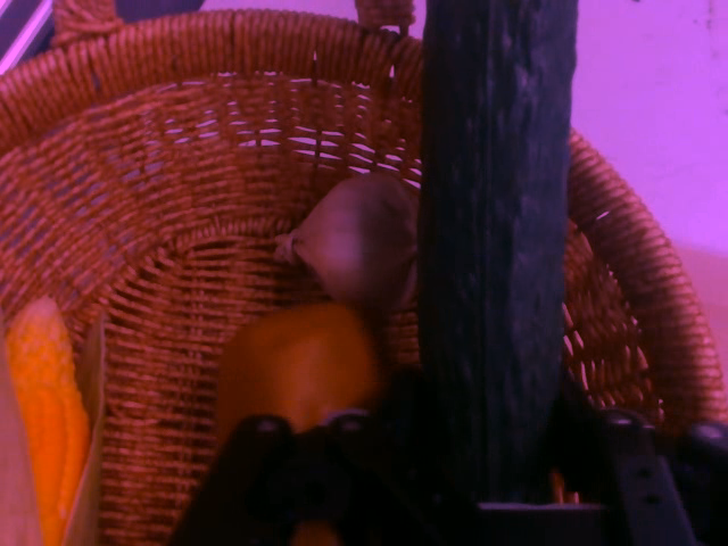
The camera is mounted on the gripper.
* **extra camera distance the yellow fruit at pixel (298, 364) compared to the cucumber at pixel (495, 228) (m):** 0.060
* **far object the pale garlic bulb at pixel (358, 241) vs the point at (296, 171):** point at (296, 171)
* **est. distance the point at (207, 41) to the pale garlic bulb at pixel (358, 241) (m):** 0.081
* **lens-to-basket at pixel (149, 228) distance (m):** 0.268
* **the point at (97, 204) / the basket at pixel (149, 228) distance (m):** 0.021
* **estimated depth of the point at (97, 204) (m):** 0.257
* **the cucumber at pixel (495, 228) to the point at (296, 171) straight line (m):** 0.134
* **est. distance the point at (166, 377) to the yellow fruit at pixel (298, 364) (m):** 0.074
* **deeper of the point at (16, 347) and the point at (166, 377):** point at (166, 377)
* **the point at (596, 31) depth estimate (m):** 0.326
